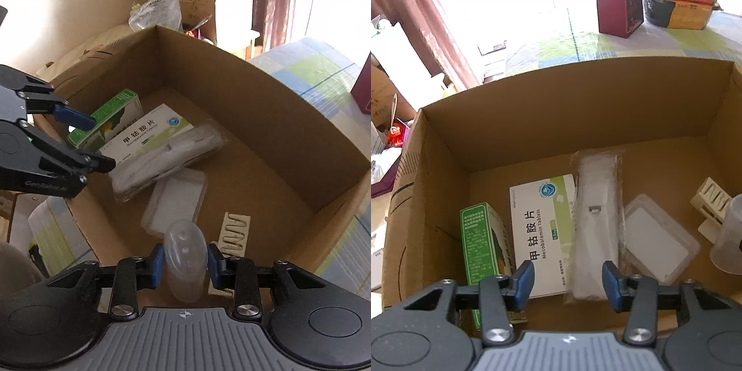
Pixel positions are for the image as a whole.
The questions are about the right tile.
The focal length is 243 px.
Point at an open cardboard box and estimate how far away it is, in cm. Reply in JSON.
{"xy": [574, 97], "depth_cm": 21.8}
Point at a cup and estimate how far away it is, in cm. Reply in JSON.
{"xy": [735, 245], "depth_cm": 14.3}
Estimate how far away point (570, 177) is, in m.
0.254
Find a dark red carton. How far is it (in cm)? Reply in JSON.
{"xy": [619, 16], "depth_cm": 35.7}
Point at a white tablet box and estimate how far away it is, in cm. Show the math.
Pixel: (541, 223)
Edges: (513, 239), (572, 234)
Apparent span = sqrt((572 - 513)^2 + (239 - 234)^2) = 59 px
True span: about 5.9 cm
Distance from the camera = focal length * true span / apparent span = 243 * 5.9 / 59 = 24.3 cm
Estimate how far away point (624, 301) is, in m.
0.098
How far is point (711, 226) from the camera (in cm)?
22.8
